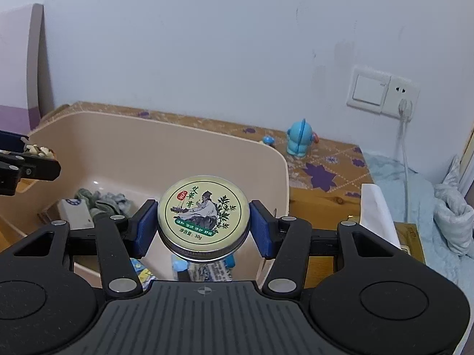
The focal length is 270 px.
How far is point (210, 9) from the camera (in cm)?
51.3
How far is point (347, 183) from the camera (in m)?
0.446
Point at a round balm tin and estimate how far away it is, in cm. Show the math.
Pixel: (203, 212)
Edge pixels: (158, 219), (249, 219)
Span in pixels = 249 - 158 = 91 px
True span ≈ 4.3 cm
Depth = focal length × true span / span in pixels = 270 × 4.3 / 91 = 12.8 cm
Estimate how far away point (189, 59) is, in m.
0.578
